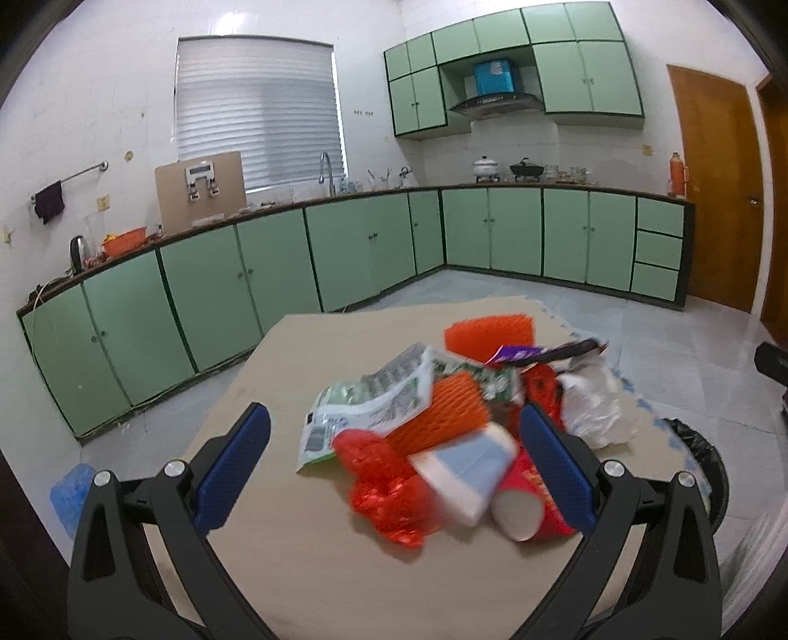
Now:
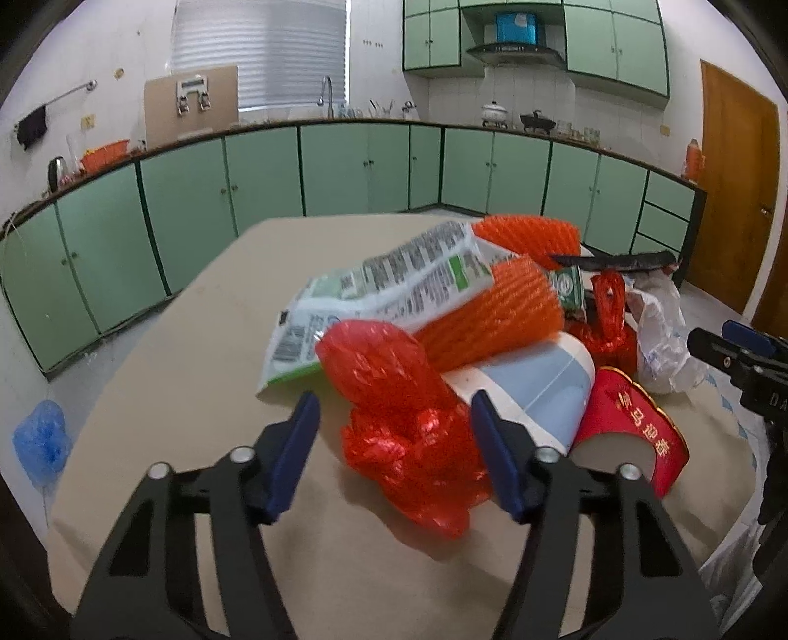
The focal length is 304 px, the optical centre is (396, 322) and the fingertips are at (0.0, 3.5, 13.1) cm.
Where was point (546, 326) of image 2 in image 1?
[474, 422]
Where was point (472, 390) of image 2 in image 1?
[426, 464]
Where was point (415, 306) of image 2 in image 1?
[391, 414]
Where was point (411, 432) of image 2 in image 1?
[387, 491]
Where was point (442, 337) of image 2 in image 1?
[407, 434]
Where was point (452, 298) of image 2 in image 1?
[411, 410]
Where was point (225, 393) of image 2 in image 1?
[275, 471]
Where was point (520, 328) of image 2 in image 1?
[455, 426]
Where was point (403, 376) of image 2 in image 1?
[380, 461]
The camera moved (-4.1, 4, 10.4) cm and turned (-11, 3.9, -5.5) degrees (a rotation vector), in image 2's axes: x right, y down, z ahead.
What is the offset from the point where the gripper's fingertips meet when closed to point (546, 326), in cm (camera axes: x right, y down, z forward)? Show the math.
In image 1: (474, 422)
Lens distortion: too large to triangulate
Estimated depth: about 15.6 cm
Right of the camera: about 8.5 cm
Down from the camera: about 0.2 cm
Offset = (right, down, depth) - fingertips = (8.5, 0.2, 15.6) - (0.0, 3.5, 13.1) = (8.5, -3.3, 2.5) cm
Between the fingers? no
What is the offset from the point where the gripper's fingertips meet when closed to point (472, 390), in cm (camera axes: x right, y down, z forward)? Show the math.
In image 1: (426, 464)
Lens distortion: small
Without the rotation = (426, 464) rotated by (11, -3.9, 5.5) degrees = (394, 399)
Shift in x = 394 - 472 = -78 px
Pixels from centre = 394 - 396 = -2 px
Depth = (focal length * move right - pixels from centre * move ahead) / shift = (304 * (-4.1) - (-2) * 10.4) / (-78) = (-1246.4 - (-20.8)) / (-78) = -1225.6 / (-78) = 15.7 cm
Right of the camera: about 4.1 cm
Down from the camera: about 3.7 cm
Offset = (right, down, depth) - fingertips = (4.1, 3.7, 15.7) - (0.0, 3.5, 13.1) = (4.1, 0.2, 2.6) cm
Between the fingers? no
